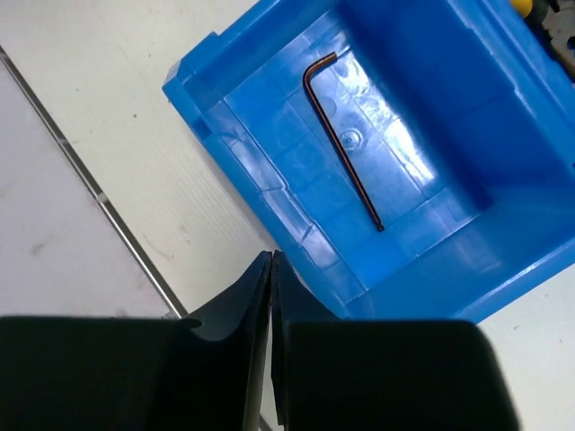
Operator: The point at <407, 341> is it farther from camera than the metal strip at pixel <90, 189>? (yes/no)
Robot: No
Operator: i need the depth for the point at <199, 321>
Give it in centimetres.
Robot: 7.6
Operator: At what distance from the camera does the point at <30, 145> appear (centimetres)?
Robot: 32.4
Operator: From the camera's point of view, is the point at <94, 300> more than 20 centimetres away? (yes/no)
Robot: Yes
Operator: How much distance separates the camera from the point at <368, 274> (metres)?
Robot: 0.294
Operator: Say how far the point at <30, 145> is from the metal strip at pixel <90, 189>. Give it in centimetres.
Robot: 7.1
